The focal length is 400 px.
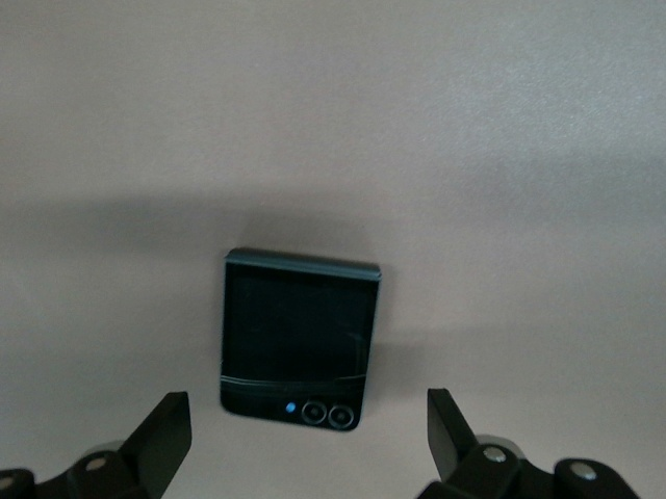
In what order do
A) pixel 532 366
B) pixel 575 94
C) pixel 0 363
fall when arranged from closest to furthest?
pixel 575 94 → pixel 532 366 → pixel 0 363

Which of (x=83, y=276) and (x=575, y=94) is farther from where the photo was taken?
(x=83, y=276)

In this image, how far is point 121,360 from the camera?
21.0 centimetres

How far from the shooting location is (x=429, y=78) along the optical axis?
0.564ft

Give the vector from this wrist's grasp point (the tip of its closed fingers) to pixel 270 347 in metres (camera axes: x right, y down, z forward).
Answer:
(-0.020, -0.015, 0.024)

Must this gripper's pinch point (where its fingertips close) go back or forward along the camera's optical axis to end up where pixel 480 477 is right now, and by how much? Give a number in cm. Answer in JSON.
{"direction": "back", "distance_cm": 6.9}

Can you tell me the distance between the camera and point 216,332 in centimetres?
20.4

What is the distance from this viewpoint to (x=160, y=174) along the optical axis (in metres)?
0.190

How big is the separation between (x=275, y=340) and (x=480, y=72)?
14.8 cm

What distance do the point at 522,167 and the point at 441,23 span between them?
0.071m

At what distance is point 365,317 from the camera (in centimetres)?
18.0

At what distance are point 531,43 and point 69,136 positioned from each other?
21.2 cm

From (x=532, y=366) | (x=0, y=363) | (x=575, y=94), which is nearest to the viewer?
(x=575, y=94)

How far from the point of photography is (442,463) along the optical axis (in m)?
0.127

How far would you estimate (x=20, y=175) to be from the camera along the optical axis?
0.195 m

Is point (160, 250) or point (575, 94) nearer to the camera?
point (575, 94)

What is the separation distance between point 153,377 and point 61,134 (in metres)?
0.129

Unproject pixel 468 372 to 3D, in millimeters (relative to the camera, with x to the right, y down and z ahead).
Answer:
(66, 60, 197)

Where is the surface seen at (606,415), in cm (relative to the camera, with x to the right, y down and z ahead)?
(13.3, 8.1, 19.5)

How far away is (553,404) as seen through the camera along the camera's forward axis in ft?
0.645

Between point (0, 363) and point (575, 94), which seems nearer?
point (575, 94)

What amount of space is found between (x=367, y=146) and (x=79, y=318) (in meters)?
0.171

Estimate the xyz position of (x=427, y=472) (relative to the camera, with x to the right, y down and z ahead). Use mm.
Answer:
(48, 116, 210)

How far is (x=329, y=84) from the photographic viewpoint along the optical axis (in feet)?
0.576

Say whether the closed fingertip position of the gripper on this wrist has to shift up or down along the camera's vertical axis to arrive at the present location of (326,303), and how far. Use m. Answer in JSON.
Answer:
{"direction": "up", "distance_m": 0.037}

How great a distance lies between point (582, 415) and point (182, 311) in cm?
20.5

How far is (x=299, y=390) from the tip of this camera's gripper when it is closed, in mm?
28
